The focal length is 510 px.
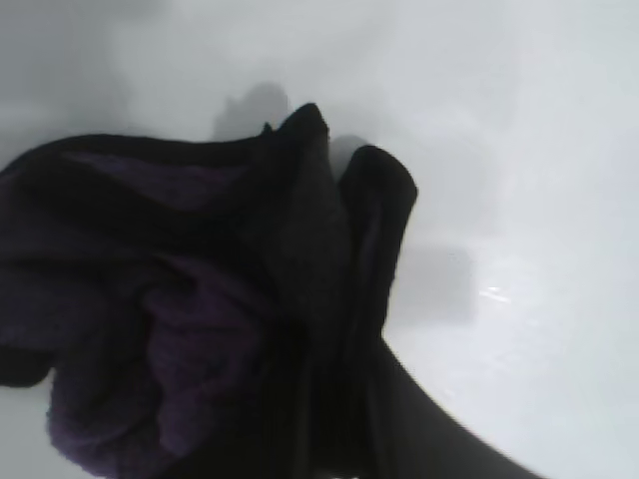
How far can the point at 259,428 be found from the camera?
0.076 meters

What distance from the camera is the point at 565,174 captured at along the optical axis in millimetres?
173

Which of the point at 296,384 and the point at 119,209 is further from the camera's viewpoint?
the point at 119,209

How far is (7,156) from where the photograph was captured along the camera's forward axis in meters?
0.154

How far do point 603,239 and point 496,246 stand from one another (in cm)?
3.8

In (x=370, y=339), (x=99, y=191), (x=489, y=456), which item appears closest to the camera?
(x=489, y=456)

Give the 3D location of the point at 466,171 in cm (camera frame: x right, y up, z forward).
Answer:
(4.7, 1.9, 16.9)

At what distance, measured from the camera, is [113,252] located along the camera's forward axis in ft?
0.498

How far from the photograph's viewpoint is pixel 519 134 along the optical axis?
0.558 feet

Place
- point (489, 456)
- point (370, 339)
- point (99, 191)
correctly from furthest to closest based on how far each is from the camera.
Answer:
point (99, 191), point (370, 339), point (489, 456)

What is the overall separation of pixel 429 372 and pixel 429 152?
2.90 inches

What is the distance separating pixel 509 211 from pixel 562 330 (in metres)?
0.046

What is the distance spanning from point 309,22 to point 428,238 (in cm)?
7.8

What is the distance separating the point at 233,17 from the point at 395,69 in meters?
0.053

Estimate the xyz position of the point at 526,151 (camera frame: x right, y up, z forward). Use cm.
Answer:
(6.8, 2.6, 17.1)

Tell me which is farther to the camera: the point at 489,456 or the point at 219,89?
the point at 219,89

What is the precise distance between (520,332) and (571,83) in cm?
8.5

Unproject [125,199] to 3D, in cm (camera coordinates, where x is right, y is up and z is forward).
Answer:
(-5.9, 0.9, 15.3)

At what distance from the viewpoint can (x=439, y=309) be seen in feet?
0.562

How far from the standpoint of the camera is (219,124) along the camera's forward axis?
159 millimetres

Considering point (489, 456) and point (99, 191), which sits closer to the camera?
point (489, 456)

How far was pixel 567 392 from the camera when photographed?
0.178 meters

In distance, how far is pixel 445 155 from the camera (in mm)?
168
